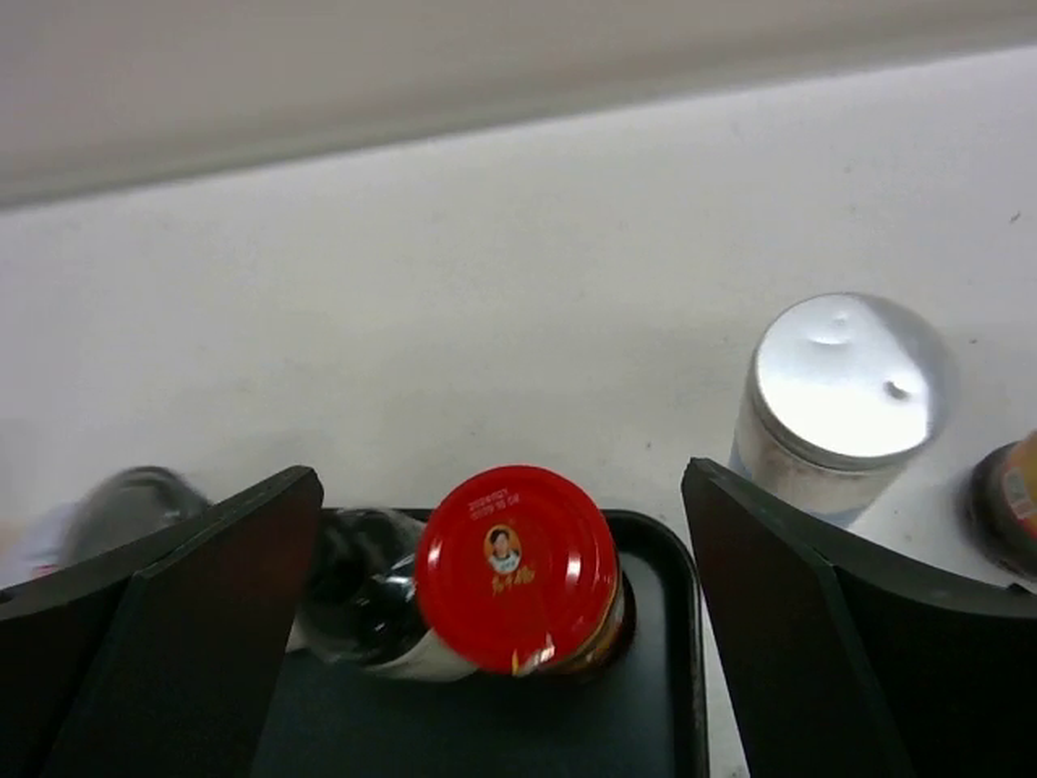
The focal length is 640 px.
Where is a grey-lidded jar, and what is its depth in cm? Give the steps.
Pixel: (851, 373)
Endpoints: (755, 352), (920, 448)
Apparent size = √((920 - 755)² + (448 - 352)²) = 191 px
True size ≈ 5.4 cm
Depth = focal length · true size / apparent size = 640 · 5.4 / 191 = 18.1 cm
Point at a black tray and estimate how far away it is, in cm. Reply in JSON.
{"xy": [341, 722], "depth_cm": 32.5}
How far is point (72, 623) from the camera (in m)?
0.068
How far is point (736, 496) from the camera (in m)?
0.115
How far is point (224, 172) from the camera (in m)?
0.546
